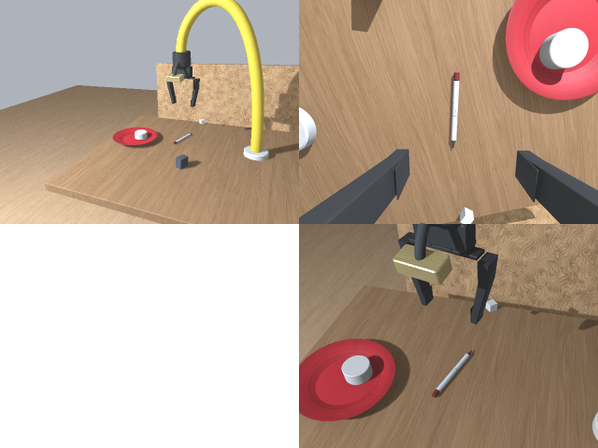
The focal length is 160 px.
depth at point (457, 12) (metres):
0.247
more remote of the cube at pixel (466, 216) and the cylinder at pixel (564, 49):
cube
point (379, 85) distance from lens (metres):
0.276
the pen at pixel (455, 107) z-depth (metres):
0.272
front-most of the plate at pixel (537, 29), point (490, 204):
plate at pixel (537, 29)
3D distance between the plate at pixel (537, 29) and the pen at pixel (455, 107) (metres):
0.180
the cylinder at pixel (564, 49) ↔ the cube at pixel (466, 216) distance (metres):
0.339
